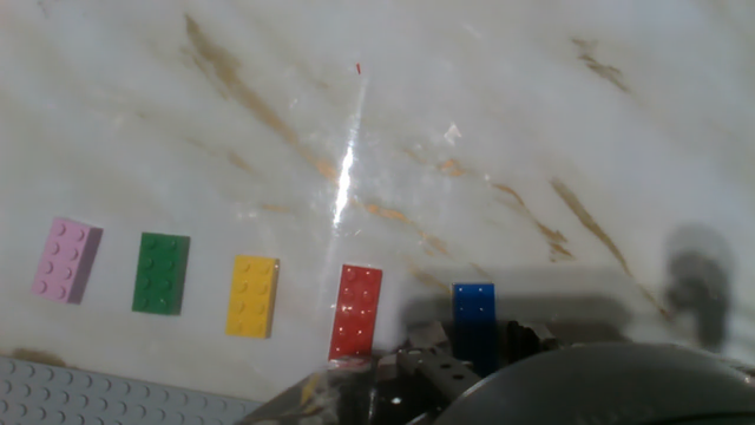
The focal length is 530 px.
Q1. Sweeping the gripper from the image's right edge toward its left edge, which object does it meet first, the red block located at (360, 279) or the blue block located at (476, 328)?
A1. the blue block

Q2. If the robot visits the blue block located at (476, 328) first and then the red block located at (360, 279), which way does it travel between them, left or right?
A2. left

